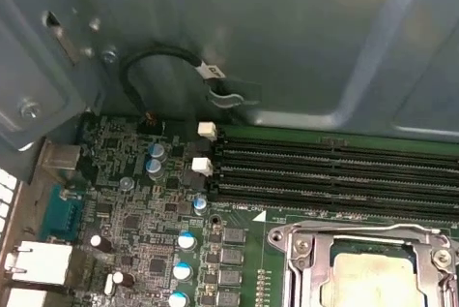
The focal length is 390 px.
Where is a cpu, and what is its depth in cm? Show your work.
Pixel: (374, 301)
Edge pixels: (321, 302), (421, 302)
Span in pixels = 421 − 321 = 100 px
Real span ≈ 4.7 cm
Distance = focal length × real span / span in pixels = 390 × 4.7 / 100 = 18.3 cm
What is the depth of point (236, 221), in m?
0.199
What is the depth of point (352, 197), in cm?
20.2
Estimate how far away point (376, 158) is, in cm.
20.9
